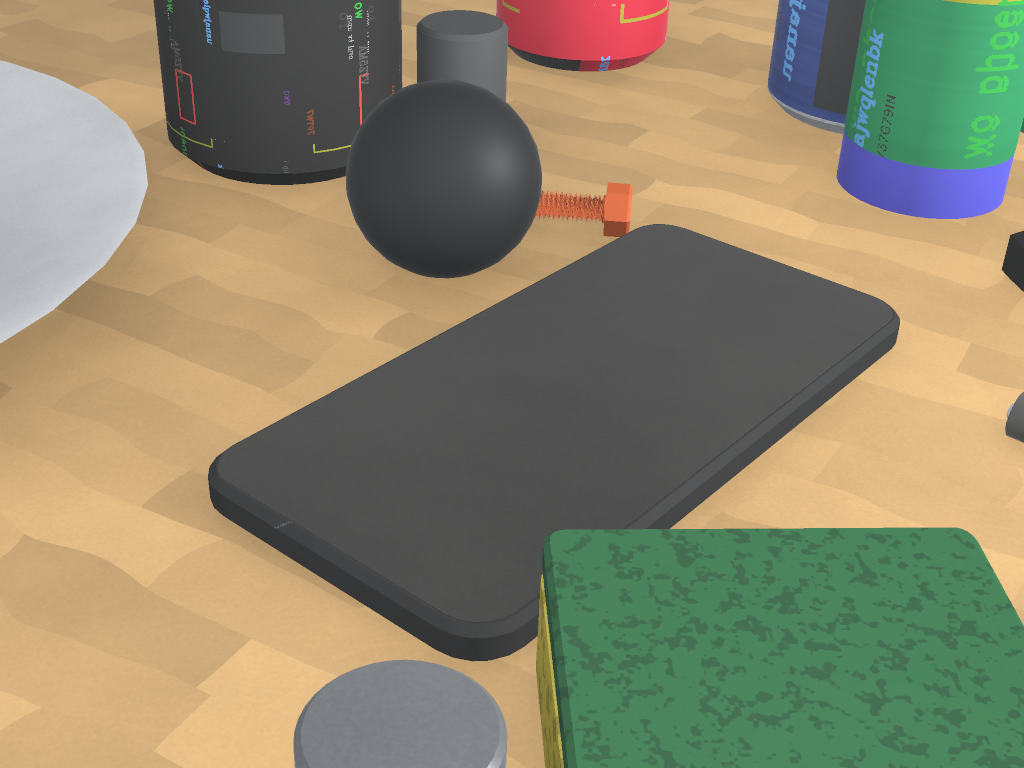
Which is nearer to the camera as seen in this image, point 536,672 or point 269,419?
point 536,672

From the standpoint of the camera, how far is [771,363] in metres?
0.297

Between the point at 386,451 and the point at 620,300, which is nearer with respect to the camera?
the point at 386,451

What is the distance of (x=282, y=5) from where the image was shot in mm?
355

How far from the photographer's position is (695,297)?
32.1 cm

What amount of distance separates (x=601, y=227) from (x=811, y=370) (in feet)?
0.313

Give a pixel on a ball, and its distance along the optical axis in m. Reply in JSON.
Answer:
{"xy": [443, 178], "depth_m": 0.311}

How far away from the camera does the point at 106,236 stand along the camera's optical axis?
31.6cm

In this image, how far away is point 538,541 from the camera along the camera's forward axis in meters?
0.241

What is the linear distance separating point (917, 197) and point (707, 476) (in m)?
0.157

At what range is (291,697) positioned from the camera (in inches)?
8.61

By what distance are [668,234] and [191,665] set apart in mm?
178

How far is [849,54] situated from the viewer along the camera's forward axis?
41.9 centimetres

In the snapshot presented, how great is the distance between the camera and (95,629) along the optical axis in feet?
0.756

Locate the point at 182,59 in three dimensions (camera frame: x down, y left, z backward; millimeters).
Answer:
(-88, 90, -372)

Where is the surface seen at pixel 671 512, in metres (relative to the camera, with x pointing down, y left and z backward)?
(0.024, -0.030, -0.255)

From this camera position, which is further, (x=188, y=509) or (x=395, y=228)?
(x=395, y=228)

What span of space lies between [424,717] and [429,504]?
2.67 inches
